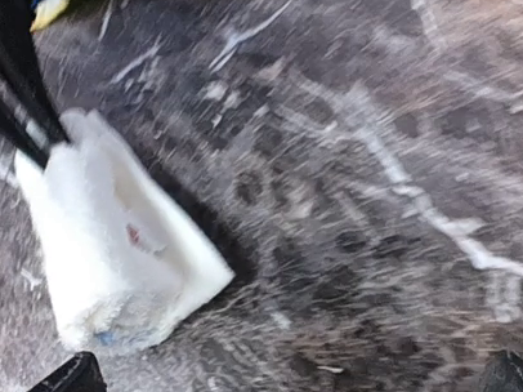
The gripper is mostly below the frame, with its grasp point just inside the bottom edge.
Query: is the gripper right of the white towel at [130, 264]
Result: Yes
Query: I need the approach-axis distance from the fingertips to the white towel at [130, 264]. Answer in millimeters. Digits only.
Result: 59
